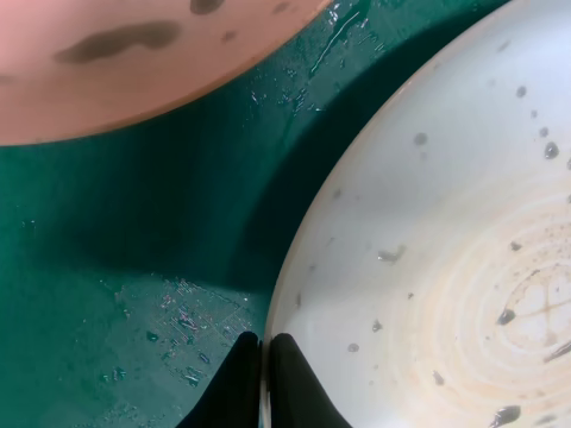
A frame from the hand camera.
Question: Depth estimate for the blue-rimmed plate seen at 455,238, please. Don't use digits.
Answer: eleven centimetres

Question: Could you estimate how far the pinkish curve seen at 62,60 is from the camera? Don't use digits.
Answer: eight centimetres

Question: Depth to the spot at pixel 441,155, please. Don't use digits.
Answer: eleven centimetres

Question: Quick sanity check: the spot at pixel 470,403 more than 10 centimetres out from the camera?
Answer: yep

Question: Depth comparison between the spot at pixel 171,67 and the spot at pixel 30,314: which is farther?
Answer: the spot at pixel 30,314

